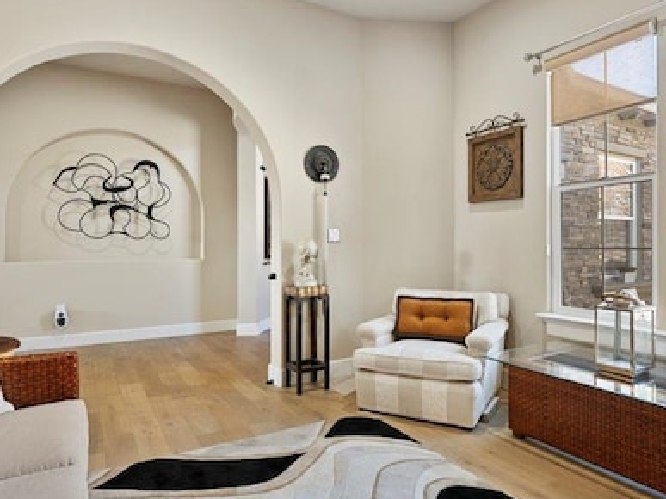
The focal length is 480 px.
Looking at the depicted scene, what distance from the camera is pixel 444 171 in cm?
410

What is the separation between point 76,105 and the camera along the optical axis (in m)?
5.26

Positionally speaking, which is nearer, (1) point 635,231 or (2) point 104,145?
(1) point 635,231

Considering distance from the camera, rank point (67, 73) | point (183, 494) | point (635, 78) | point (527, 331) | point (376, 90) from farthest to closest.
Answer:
point (67, 73), point (376, 90), point (527, 331), point (635, 78), point (183, 494)

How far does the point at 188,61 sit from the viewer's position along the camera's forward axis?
3344 mm

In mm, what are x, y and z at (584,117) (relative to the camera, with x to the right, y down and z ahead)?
(1657, -866, 3008)

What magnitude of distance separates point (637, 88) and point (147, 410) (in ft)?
12.2

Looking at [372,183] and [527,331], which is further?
[372,183]

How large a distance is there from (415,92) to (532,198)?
142 cm

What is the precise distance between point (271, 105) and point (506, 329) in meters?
2.40

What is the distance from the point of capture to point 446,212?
13.5 ft

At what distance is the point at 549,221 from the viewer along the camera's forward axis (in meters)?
3.25

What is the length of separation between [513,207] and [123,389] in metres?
3.29

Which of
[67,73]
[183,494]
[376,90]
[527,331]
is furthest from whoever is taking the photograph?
[67,73]

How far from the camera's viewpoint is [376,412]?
315 centimetres

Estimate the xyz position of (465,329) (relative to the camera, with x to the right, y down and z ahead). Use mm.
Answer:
(951, 567, 3347)

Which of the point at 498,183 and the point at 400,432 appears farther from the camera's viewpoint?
the point at 498,183

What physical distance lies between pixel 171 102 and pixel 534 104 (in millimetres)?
4165

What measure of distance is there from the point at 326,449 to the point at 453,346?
1.12 meters

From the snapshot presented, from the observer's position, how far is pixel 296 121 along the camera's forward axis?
3.78 metres

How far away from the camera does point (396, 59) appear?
159 inches

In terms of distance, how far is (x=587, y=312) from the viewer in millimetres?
3049

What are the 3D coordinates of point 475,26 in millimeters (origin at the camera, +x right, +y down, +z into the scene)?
(1188, -1841, 3824)
